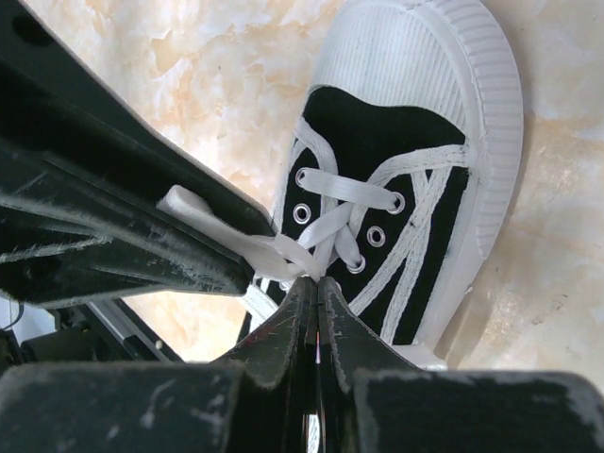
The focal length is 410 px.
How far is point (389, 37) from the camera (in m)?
0.153
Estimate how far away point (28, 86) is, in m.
0.105
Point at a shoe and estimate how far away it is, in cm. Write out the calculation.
Pixel: (395, 192)
Edge pixels: (295, 135), (503, 218)
Size in pixels = √((503 − 295)² + (218 − 135)²) = 224 px
Physical size ≈ 9.4 cm
Distance = focal length × physical size / size in pixels = 410 × 9.4 / 224 = 17.2 cm
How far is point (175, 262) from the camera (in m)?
0.111
